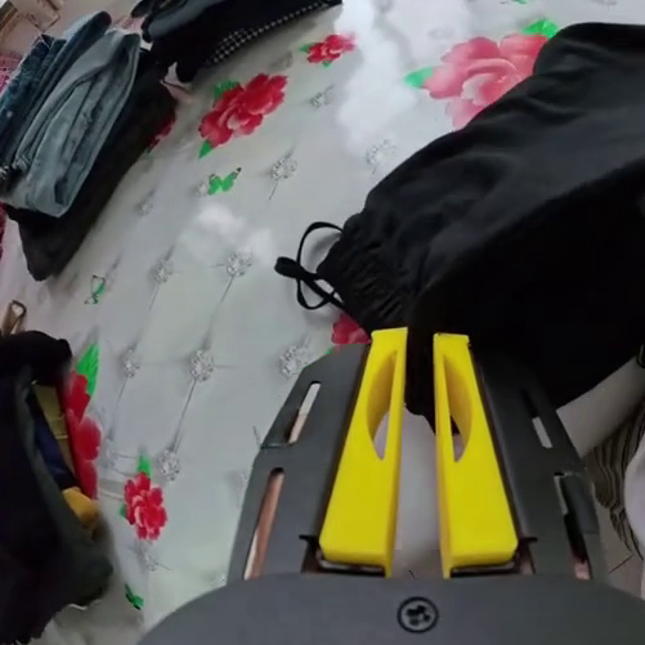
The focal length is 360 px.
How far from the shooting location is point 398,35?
63.0 cm

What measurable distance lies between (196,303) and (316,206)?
0.261 meters

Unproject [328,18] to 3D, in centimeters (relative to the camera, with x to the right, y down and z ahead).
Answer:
(-4.0, -76.2, 74.2)

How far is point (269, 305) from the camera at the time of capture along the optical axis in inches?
22.10

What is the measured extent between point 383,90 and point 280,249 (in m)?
0.354

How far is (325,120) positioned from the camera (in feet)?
2.049

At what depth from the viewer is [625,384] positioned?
319mm

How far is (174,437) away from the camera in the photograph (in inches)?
22.95

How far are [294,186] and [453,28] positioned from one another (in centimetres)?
48.6

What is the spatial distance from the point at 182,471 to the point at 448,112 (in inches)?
29.01

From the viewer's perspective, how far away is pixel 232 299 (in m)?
0.595

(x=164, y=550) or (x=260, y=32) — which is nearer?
(x=164, y=550)

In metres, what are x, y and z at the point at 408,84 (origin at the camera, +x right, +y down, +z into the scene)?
(0.133, -0.443, 0.575)

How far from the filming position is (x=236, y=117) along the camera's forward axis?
2.411ft

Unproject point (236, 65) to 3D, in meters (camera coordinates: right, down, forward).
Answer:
(-0.265, -0.654, 0.815)

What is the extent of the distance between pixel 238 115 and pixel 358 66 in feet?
0.906

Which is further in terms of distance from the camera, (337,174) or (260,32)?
(260,32)

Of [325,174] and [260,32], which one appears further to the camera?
[260,32]

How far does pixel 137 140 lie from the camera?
834 millimetres

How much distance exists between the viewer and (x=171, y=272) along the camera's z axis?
67.4 centimetres

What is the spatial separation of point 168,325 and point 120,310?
163 millimetres
